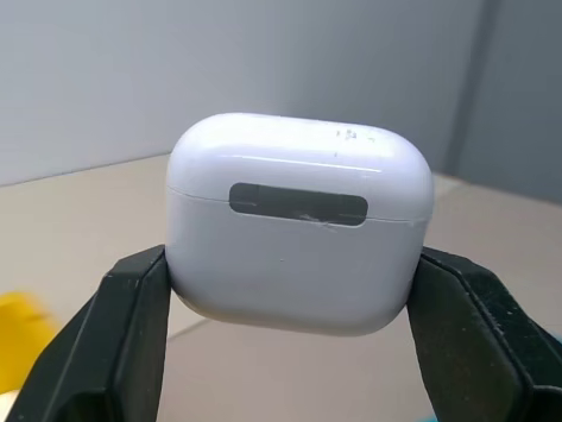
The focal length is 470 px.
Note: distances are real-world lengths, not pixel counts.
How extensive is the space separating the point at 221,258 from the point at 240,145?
2.1cm

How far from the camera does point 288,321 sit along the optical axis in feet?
0.298

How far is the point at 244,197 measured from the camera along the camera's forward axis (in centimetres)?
8.2

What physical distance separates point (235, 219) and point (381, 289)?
0.030 metres

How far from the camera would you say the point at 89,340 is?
6.3 centimetres

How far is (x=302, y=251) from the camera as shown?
85 mm

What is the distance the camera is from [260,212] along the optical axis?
0.083 meters

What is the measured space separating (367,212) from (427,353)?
0.029 metres

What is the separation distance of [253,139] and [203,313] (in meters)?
0.036

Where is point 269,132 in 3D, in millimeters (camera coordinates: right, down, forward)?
(-2, -14, 83)

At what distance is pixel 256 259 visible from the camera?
85 mm

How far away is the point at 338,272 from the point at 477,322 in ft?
0.081

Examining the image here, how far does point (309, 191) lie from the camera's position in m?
0.081

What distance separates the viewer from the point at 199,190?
0.082 meters

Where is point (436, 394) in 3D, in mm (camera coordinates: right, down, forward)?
(27, 32, 81)

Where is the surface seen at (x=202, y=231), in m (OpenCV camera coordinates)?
(-0.014, 0.004, 0.084)

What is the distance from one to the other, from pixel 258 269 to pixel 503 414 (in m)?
0.044

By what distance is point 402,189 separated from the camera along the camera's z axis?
0.267 feet
